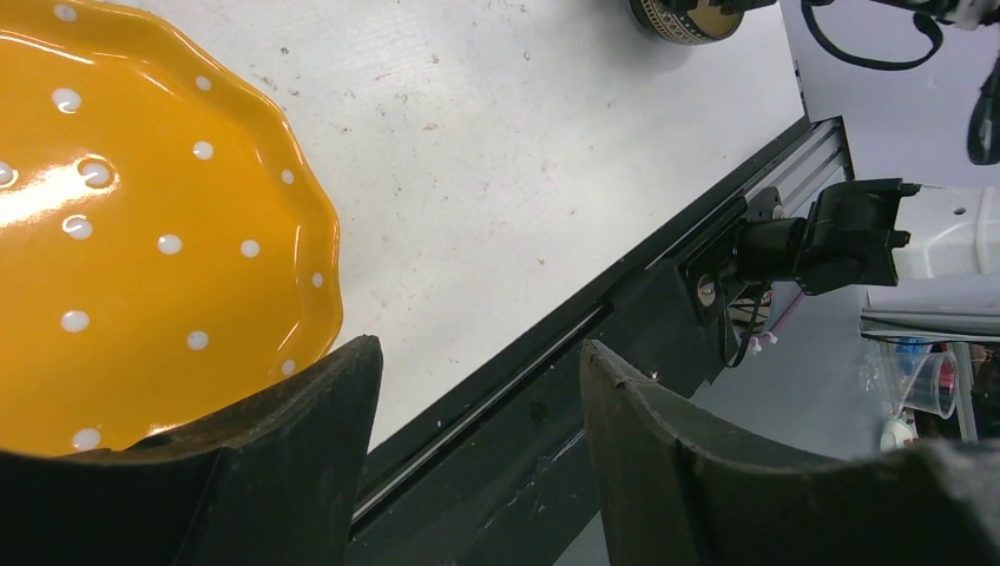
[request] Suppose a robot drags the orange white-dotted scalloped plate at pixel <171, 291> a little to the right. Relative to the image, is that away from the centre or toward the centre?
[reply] toward the centre
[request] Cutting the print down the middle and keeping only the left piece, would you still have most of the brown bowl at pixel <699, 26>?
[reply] no
